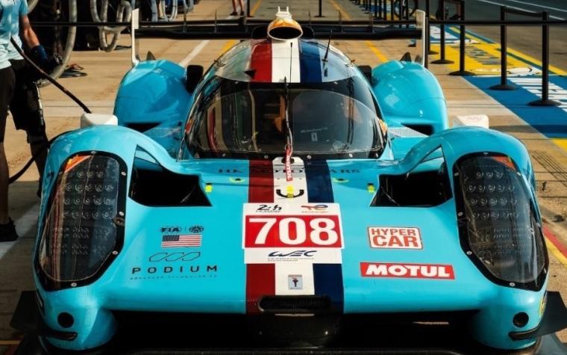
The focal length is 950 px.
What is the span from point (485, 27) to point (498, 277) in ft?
72.9

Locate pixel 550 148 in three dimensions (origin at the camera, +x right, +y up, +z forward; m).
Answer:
(2.83, 0.31, 10.07)

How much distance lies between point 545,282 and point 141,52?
15.3 metres

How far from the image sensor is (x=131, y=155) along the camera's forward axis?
15.5ft

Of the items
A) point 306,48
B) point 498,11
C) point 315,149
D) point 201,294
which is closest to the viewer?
point 201,294

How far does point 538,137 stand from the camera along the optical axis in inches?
417

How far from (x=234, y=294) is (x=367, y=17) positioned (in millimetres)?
26100

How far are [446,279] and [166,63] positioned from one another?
4.91 metres

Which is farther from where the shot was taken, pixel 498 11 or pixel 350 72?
pixel 498 11

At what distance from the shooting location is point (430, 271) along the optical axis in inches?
164

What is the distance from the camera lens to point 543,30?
496 inches

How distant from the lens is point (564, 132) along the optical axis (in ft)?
35.8

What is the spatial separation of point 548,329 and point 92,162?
2.26 metres

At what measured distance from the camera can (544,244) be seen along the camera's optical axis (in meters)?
4.39

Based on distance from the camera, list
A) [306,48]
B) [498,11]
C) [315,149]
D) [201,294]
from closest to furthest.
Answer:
[201,294], [315,149], [306,48], [498,11]

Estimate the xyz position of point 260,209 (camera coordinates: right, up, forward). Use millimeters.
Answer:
(-110, -156, 4613)

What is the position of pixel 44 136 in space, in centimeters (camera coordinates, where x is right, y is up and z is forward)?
(-192, 33, 762)

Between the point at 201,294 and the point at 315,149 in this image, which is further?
the point at 315,149

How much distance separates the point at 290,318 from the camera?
4082 millimetres

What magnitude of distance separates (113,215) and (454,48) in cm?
1699

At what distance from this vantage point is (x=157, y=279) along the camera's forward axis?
408cm

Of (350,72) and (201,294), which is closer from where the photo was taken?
(201,294)

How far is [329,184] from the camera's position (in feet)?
16.2
